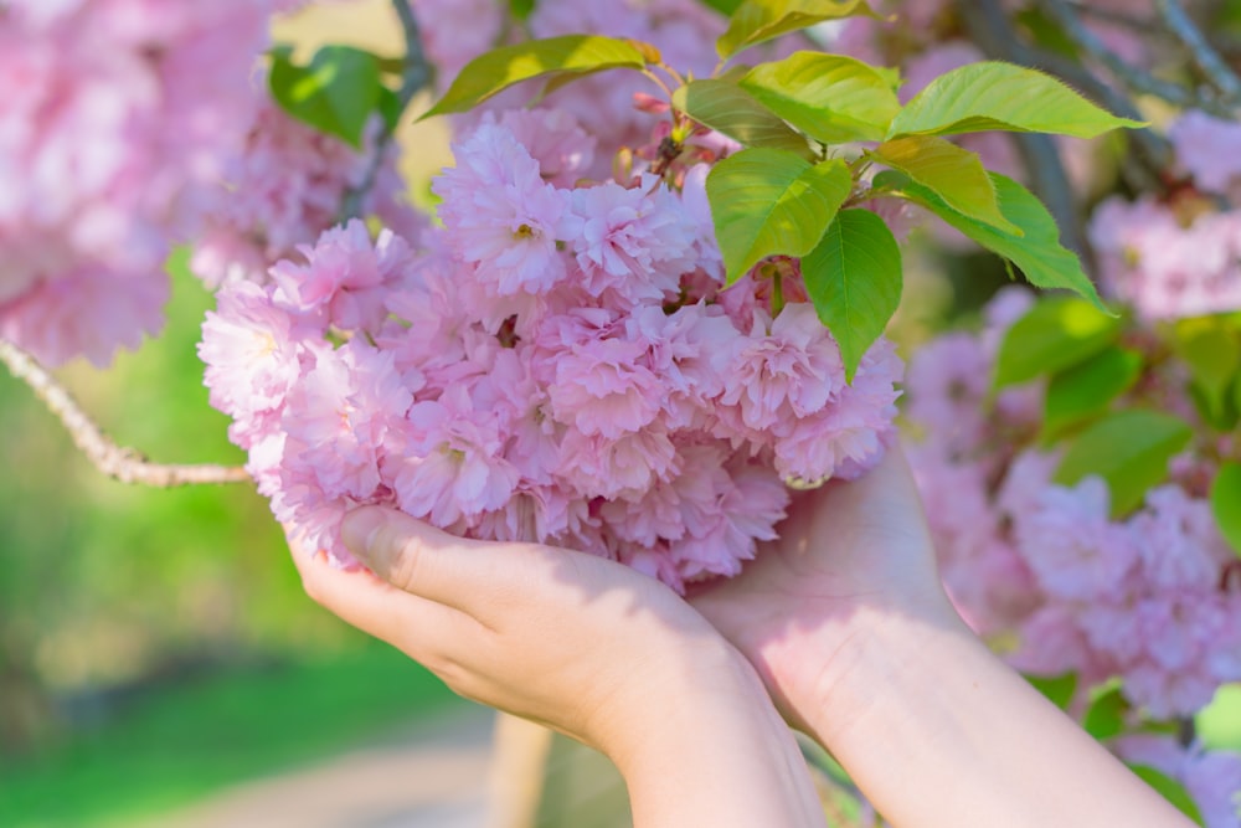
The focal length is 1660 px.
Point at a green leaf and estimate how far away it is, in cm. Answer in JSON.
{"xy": [1003, 106], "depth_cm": 54.6}
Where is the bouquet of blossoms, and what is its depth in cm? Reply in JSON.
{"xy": [544, 369], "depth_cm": 58.9}
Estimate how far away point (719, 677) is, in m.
0.62
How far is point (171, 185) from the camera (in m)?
0.47
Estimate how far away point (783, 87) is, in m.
0.58
